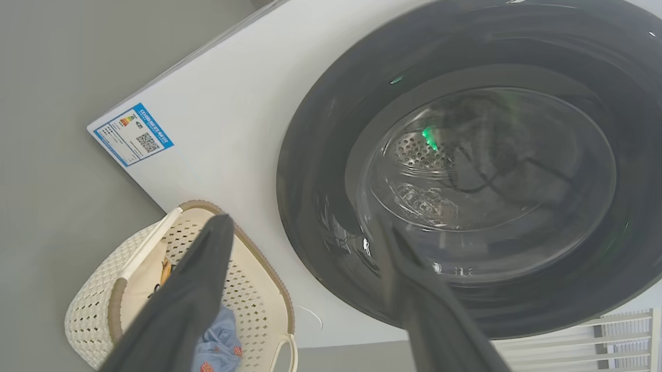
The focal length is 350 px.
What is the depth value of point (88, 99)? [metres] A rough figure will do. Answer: 0.48
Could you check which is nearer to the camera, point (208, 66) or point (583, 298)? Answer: point (208, 66)
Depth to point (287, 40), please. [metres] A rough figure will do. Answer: 0.34
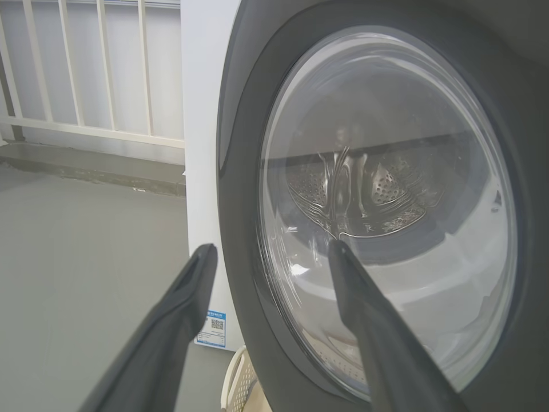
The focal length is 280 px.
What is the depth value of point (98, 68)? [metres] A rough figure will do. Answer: 1.12
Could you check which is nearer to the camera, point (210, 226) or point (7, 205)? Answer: point (210, 226)
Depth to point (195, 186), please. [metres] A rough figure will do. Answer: 0.46
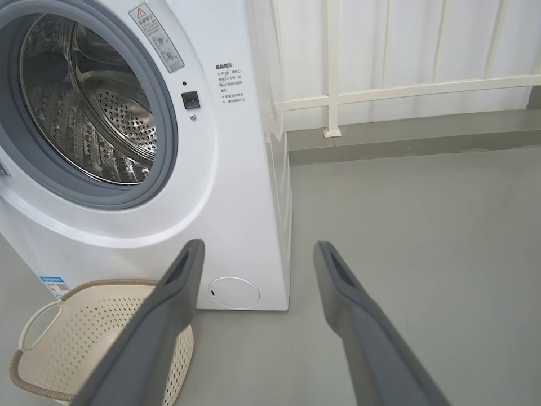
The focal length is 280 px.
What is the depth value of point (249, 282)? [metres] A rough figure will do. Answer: 0.53
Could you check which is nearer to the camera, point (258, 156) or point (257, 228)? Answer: point (258, 156)
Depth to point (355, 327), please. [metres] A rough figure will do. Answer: 0.07
